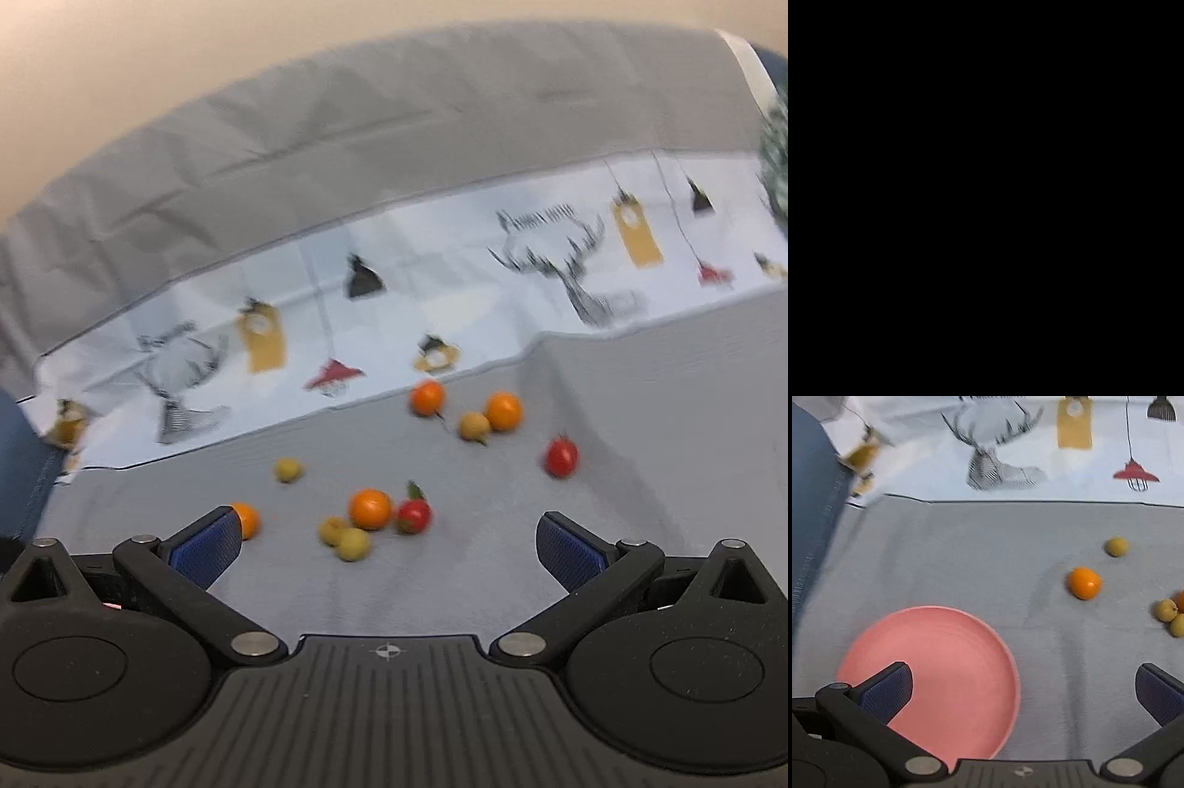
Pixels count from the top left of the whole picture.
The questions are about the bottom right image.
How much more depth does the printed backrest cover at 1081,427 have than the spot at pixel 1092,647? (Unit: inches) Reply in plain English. Looks like 7.0 inches.
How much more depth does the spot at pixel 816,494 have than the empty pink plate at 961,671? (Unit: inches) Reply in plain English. Looks like 4.0 inches.
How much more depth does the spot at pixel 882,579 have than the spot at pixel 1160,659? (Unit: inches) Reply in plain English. Looks like 3.8 inches.
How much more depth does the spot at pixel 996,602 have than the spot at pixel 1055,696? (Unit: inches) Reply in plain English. Looks like 2.9 inches.
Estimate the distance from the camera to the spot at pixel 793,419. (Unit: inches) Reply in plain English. Approximately 18.3 inches.
